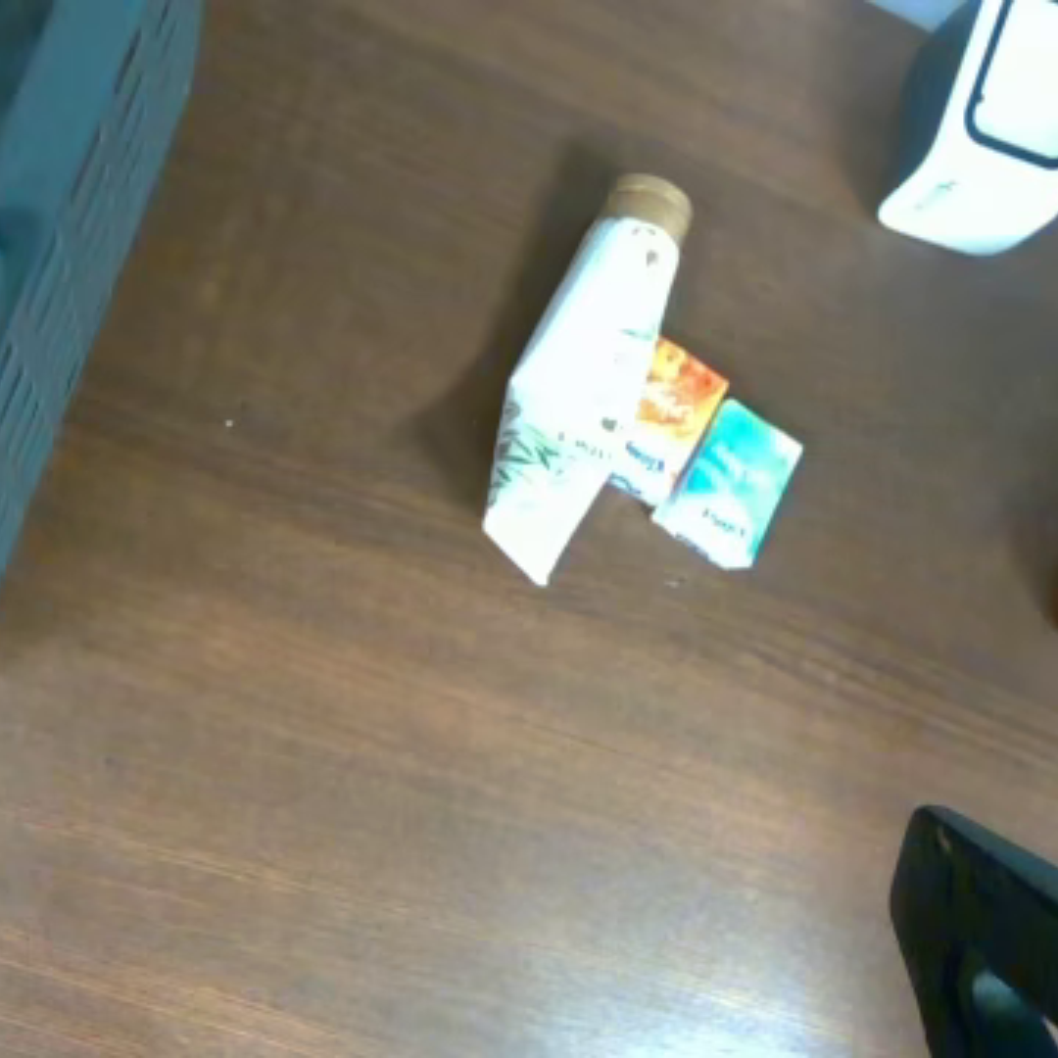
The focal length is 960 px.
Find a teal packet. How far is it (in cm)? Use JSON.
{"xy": [718, 509], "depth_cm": 48.8}
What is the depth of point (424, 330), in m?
0.499
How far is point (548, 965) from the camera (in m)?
0.469
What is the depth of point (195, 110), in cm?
48.9
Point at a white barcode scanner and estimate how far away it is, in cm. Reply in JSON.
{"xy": [1006, 86], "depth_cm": 51.1}
